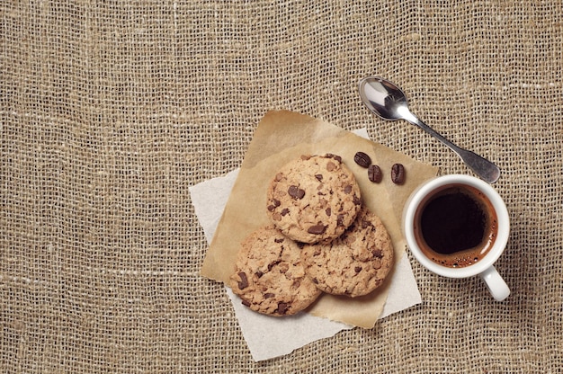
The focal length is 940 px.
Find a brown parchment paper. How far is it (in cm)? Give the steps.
Pixel: (285, 148)
Endpoints: (233, 188), (400, 211)
Apparent span = sqrt((400 - 233)^2 + (211 - 188)^2) = 169 px
Physical span ≈ 11.2 cm
Distance = focal length * physical span / apparent span = 940 * 11.2 / 169 = 62.3 cm
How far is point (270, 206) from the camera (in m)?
0.605
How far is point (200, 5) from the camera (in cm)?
63.3
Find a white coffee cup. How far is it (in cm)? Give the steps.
Pixel: (486, 259)
Endpoints: (418, 187), (509, 294)
Apparent span = sqrt((509 - 418)^2 + (294 - 187)^2) = 140 px
Physical span ≈ 8.6 cm
Distance = focal length * physical span / apparent span = 940 * 8.6 / 140 = 57.7 cm
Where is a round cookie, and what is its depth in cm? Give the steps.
Pixel: (313, 199)
Endpoints: (269, 215), (357, 182)
Apparent span = sqrt((357 - 269)^2 + (215 - 182)^2) = 94 px
Physical span ≈ 6.0 cm
Distance = focal length * physical span / apparent span = 940 * 6.0 / 94 = 60.0 cm
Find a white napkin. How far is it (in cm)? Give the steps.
Pixel: (299, 325)
Endpoints: (189, 190), (351, 328)
Apparent span = sqrt((351 - 189)^2 + (328 - 190)^2) = 213 px
Physical span ≈ 14.2 cm
Distance = focal length * physical span / apparent span = 940 * 14.2 / 213 = 62.7 cm
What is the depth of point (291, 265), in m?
0.613
